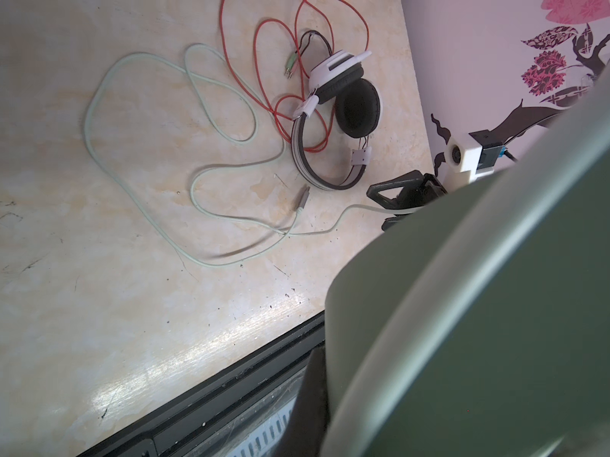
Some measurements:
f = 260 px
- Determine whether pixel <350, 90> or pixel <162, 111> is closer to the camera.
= pixel <162, 111>
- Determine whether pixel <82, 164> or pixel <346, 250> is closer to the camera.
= pixel <82, 164>
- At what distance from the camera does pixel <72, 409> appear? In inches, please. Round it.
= 11
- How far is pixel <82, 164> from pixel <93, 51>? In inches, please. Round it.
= 5
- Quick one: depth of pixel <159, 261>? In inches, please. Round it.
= 13
